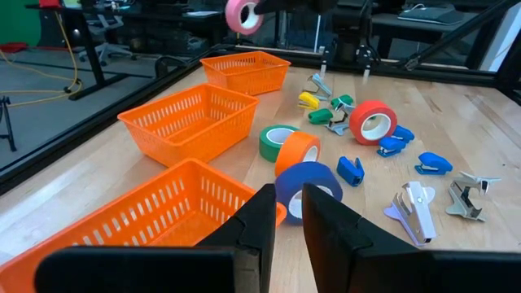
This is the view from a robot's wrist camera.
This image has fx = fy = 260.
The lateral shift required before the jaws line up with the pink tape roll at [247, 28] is 3.8 centimeters left.
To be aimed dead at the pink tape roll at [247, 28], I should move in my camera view up.
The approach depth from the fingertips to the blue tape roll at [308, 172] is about 12.0 centimeters.
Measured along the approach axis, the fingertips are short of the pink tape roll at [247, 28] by 39.0 centimeters.
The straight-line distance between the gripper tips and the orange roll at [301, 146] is 16.7 centimeters.
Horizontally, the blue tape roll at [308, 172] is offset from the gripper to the right.
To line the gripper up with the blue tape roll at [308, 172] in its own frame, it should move 3.0 centimeters right and 4.5 centimeters down.
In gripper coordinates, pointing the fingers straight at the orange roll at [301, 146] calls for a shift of 2.9 centimeters right and 3.6 centimeters down.
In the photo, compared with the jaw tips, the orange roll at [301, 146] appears higher.
